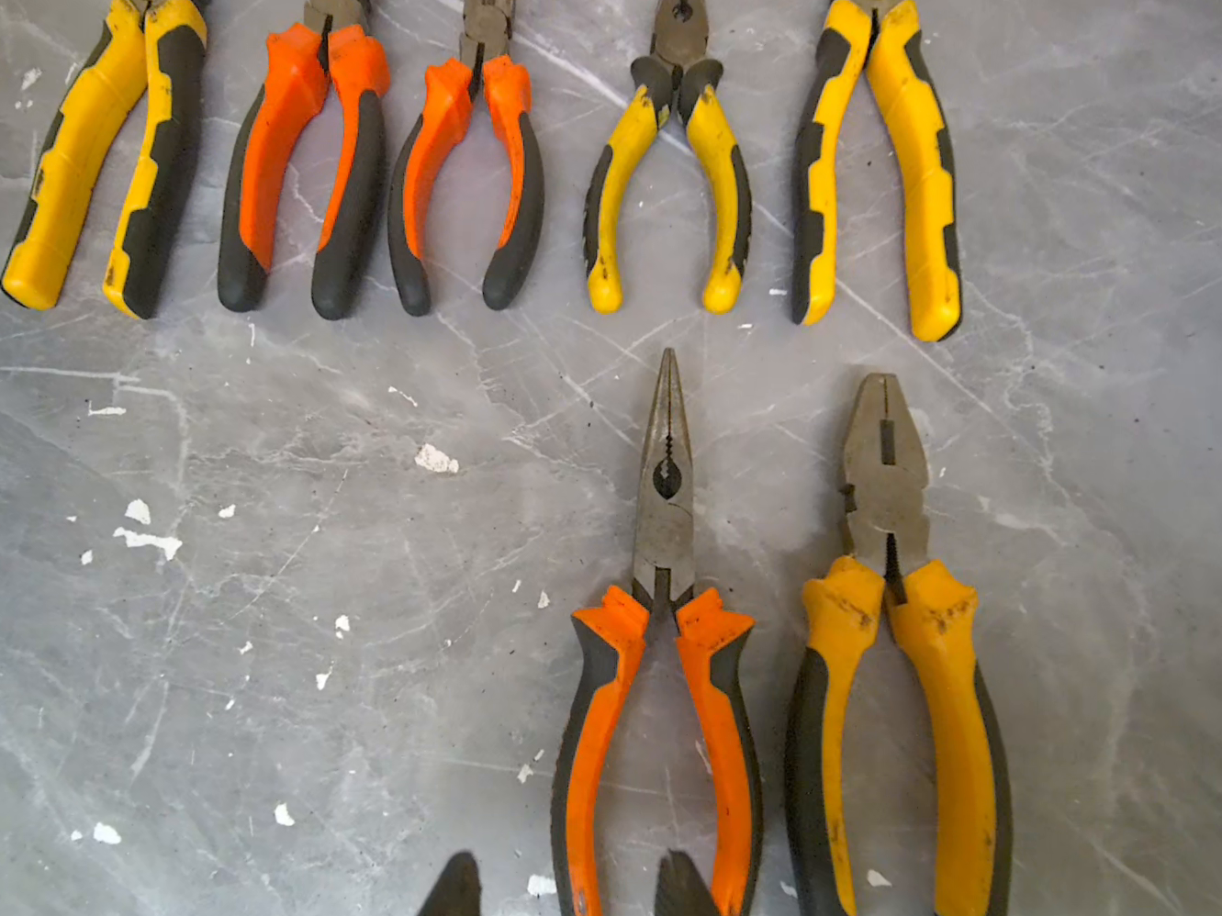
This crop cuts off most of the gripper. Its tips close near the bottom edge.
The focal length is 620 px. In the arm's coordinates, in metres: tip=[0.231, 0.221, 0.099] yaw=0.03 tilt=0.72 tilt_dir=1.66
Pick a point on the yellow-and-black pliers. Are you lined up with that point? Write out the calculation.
Yellow-and-black pliers: at (675, 74)
Going straight down, the gripper lands at: (574, 810)
Offset right in the picture ~ 0.037 m
Offset up in the picture ~ 0.238 m
Picture right, in the arm's axes = (cos(yaw), sin(yaw)) = (cos(0.03), sin(0.03)) = (1.000, 0.030)
Picture up, in the arm's axes = (-sin(yaw), cos(yaw)) = (-0.030, 1.000)
Move = offset right * picture right + offset up * picture up = 0.037 * (1.000, 0.030) + 0.238 * (-0.030, 1.000) = (0.030, 0.239) m
New position = tip + move = (0.231, 0.221) + (0.030, 0.239) = (0.261, 0.460) m
Distance to move = sqrt(0.030**2 + 0.239**2) = 0.241 m
Lined up (within 0.02 m)? 0.241 >= 0.02, so no
